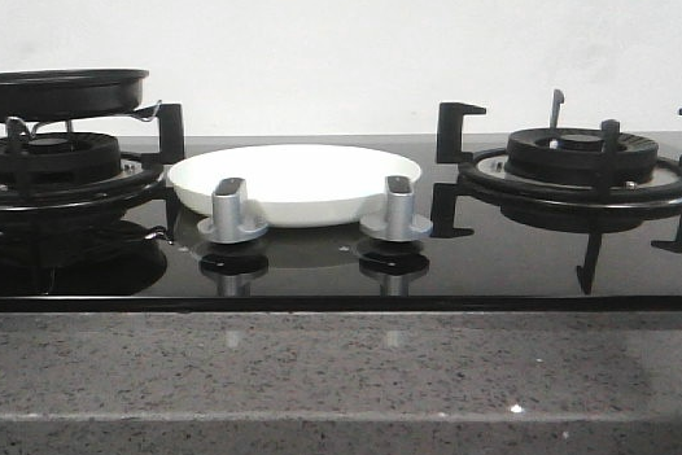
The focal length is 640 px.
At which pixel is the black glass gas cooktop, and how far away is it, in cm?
(503, 265), 84.4 cm
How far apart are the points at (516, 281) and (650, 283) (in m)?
0.178
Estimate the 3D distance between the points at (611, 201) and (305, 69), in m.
0.432
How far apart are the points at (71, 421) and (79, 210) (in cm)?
26.2
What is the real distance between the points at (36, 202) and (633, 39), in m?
0.686
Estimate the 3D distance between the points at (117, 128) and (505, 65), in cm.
47.4
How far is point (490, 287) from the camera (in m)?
0.852
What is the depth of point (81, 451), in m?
0.239
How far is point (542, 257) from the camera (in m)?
0.838
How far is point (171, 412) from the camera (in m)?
0.233
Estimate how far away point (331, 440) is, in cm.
23.4
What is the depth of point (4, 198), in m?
0.454
